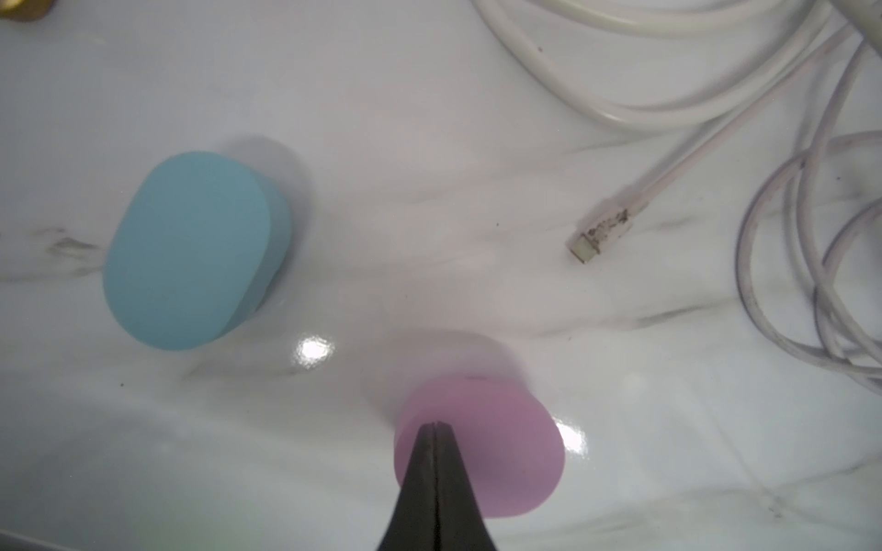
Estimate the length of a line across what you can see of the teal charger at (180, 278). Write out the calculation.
True span ≈ 5.9 cm
Opposite edges: (146, 343), (243, 164)
Span in pixels = √((243 − 146)² + (343 − 164)²) = 204 px
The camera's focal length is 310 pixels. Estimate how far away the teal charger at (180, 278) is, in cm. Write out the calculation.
Depth = focal length × true span ÷ span in pixels = 310 × 5.9 ÷ 204 = 9.0 cm
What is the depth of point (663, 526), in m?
0.14
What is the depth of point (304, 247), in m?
0.12
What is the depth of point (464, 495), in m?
0.07
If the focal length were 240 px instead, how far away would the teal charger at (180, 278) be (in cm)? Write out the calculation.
Depth = focal length × true span ÷ span in pixels = 240 × 5.9 ÷ 204 = 6.9 cm
